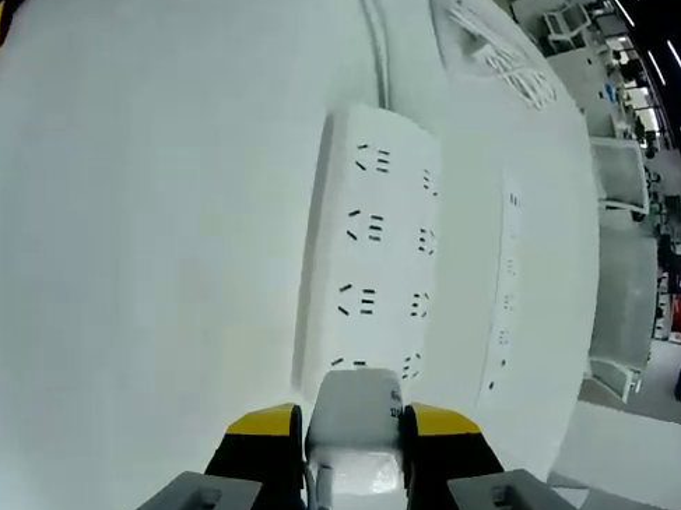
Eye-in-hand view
Who's closer to the camera, the power strip seen at (372, 256) or the white charger seen at (357, 424)?
the white charger

Please determine how far apart the white charger seen at (357, 424) and pixel (192, 433) are. (Unit: centimetres)
13.3 centimetres

Is it more than 9 centimetres from the camera to pixel (253, 183)? (yes/no)
yes

How far away does pixel (315, 264) sit from the point where this was shot, in centimetres?
18.5 centimetres

Estimate the extra distance from the camera to pixel (572, 452) compared with pixel (488, 183). (Unit: centimetres)
103.6 centimetres

Compute the depth of pixel (309, 206) in camera coordinates. (Unit: centimetres)
19.4 centimetres

